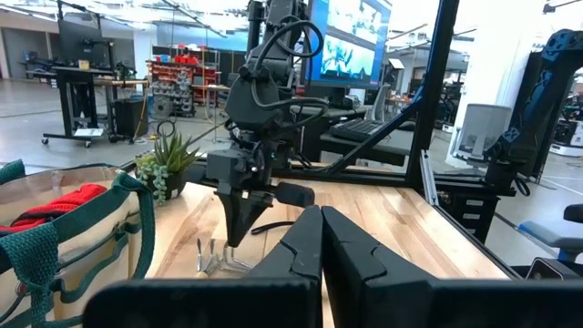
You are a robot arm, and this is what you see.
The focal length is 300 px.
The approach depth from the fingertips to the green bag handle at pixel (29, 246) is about 1.5 inches.
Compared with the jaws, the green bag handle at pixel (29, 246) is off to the left.
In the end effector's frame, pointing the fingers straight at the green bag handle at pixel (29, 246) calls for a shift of 6.1 inches left and 1.6 inches down.
